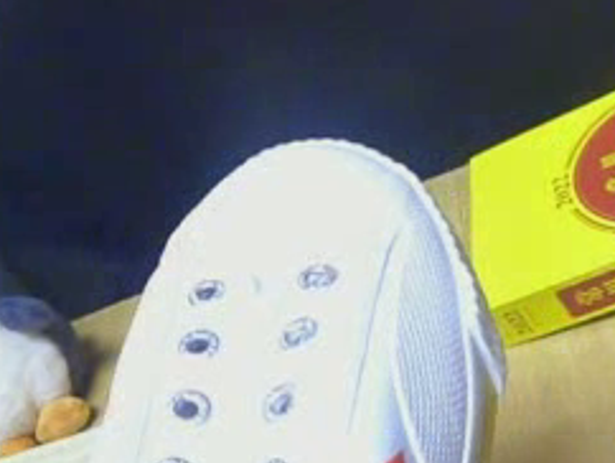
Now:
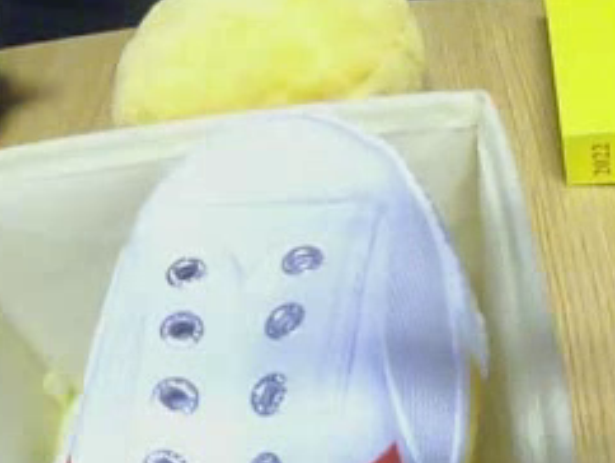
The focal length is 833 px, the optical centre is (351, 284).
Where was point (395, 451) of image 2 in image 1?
moved
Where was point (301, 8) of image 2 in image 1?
hidden
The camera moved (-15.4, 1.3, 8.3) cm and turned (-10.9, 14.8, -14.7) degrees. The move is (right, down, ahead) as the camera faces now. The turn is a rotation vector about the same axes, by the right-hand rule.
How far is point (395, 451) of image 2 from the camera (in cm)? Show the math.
In image 1: it moved, so can't triangulate
Estimated depth ≈ 14.6 cm
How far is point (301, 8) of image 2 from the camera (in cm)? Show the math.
In image 1: hidden, so can't triangulate
Estimated depth ≈ 37.8 cm
